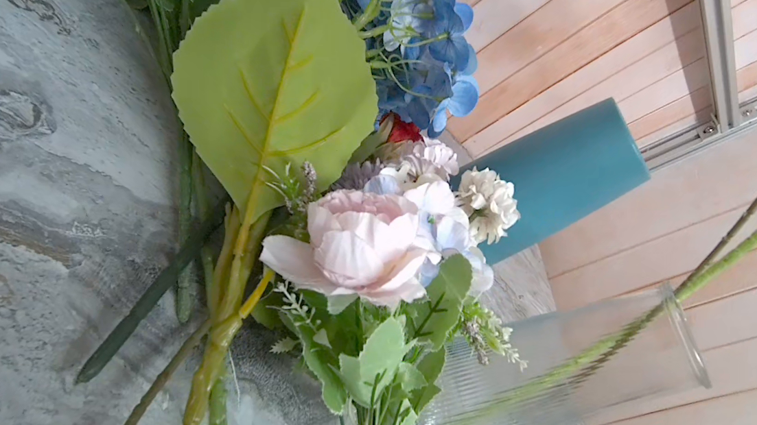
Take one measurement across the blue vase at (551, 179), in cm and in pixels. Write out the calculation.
Actual size ≈ 8.1 cm
Opposite edges: (529, 133), (572, 224)
Apparent size = √((572 − 529)² + (224 − 133)²) = 101 px
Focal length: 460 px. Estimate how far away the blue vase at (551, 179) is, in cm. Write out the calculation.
Depth = focal length × actual size / apparent size = 460 × 8.1 / 101 = 36.9 cm
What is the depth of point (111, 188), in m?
0.226
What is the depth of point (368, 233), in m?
0.186
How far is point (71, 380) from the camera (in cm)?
18.3
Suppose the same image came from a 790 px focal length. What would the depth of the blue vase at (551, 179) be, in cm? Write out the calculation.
Depth = focal length × actual size / apparent size = 790 × 8.1 / 101 = 63.4 cm
